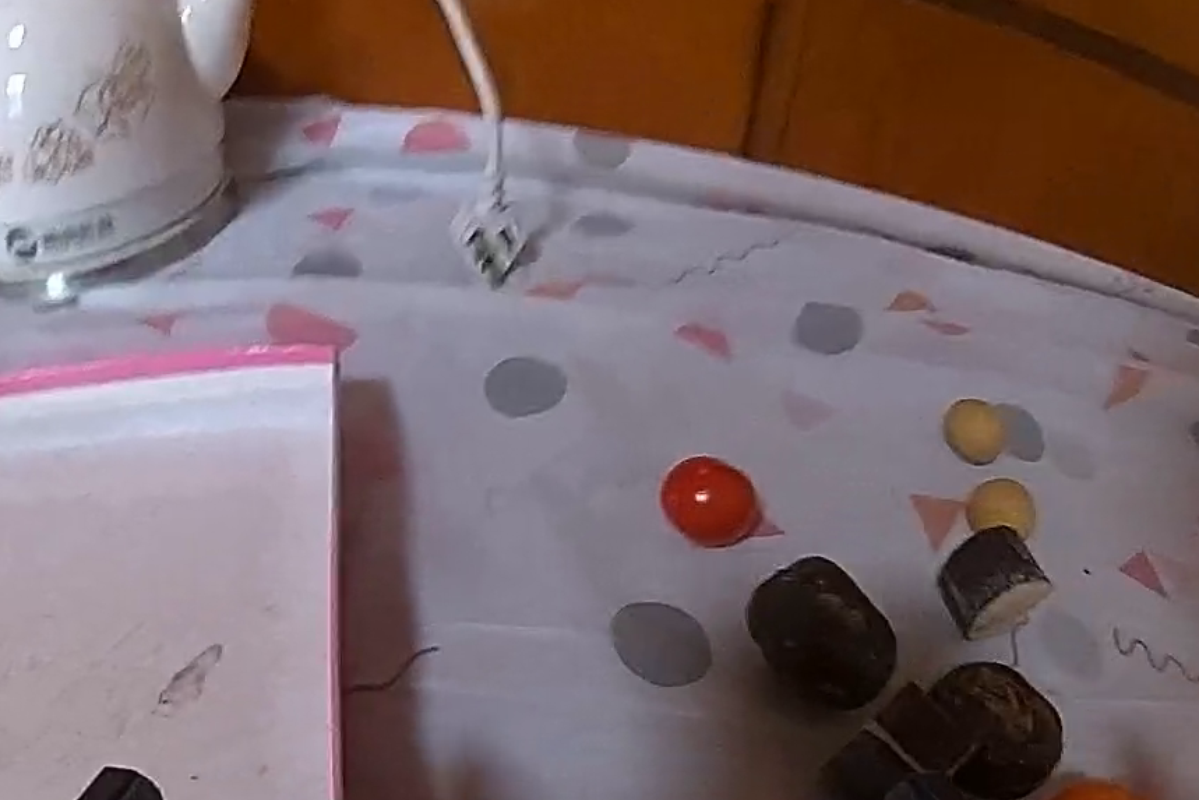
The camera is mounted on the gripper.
Q1. If the arms must not cross, with one working from the image's left and the other from its right, which object goes to the left arm, the red tomato @ (x=705, y=501) or the white kettle?
A1. the white kettle

Q2. If I'm looking into the lens and want the red tomato @ (x=705, y=501) moved next to the white kettle, do I move it to my left or right?
A2. right

Q3. If the pink-rimmed white tray @ (x=81, y=581) must end up exactly halfway across the photo, which way does it travel, right or left?
A3. right

Q4. To drag the pink-rimmed white tray @ (x=81, y=581) away from the centre of the photo, which way should it be pulled, right or left?
A4. left

